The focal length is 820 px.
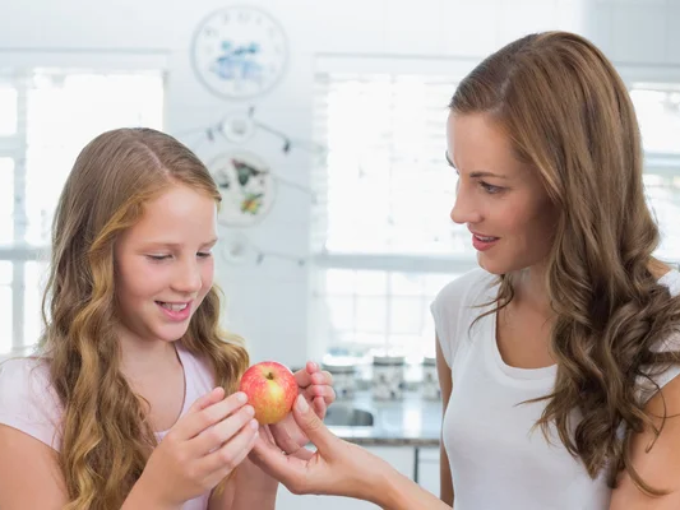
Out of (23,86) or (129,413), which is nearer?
(129,413)

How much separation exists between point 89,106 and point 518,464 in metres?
3.30

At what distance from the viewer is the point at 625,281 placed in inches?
48.1

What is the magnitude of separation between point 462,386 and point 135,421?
1.78ft

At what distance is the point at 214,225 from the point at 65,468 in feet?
1.42

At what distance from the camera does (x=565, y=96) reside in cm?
116

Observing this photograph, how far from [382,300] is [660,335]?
2.92 m

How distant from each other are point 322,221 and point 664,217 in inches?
65.5

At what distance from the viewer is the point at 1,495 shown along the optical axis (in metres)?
1.19

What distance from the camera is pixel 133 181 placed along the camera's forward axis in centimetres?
128

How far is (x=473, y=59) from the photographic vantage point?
3.94m

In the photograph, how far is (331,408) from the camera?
11.2 feet

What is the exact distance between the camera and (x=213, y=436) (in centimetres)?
110

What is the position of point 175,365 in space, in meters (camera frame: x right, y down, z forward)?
(-0.29, 0.20, 1.47)

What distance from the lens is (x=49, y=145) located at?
13.2 ft

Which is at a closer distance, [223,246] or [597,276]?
[597,276]

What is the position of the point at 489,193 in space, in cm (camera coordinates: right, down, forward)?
(22, -9, 121)

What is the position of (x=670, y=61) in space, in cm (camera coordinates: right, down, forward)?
(159, -93, 399)

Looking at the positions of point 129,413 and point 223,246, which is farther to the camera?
point 223,246

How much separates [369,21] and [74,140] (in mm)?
1546

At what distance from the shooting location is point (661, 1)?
395 centimetres
